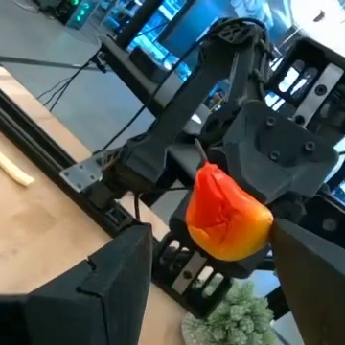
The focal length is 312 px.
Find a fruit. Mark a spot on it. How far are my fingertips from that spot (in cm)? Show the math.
Where the fingertips would meet: pixel (210, 230), depth ≈ 11.0 cm
Fruit: pixel (226, 213), depth ≈ 10.7 cm
Ahead = object depth − fingertip depth = 10.7 − 11.0 = -0.3 cm
Right of the fingertips ≈ 0.5 cm
Down from the fingertips ≈ -0.6 cm
Distance = √(ahead² + right² + down²) = √((-0.3)² + 0.5² + (-0.6)²) = 0.8 cm
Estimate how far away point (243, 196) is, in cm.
10.9
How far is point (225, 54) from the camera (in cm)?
47.8
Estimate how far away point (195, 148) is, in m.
1.102
